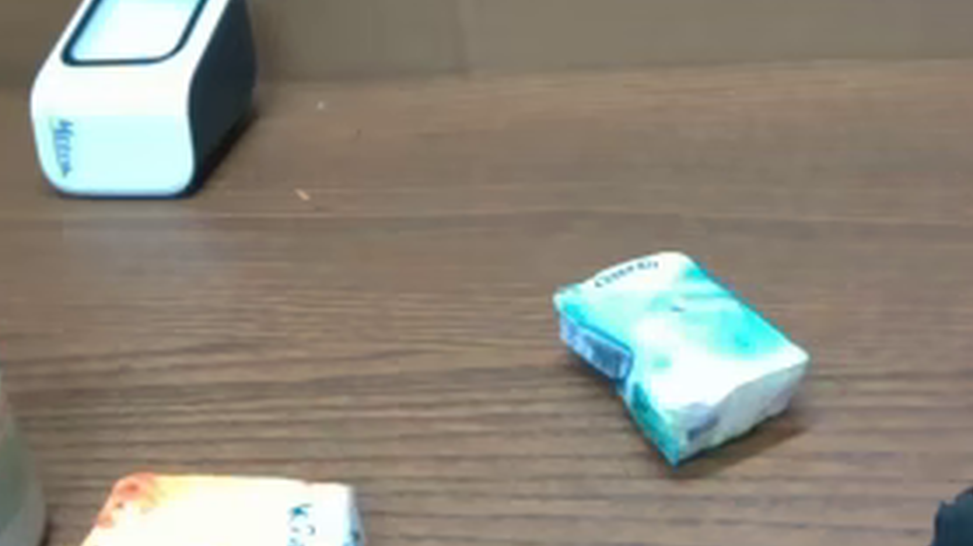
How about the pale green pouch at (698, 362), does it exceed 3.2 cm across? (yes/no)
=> Yes.
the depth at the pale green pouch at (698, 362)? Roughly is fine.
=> ~0.35 m.
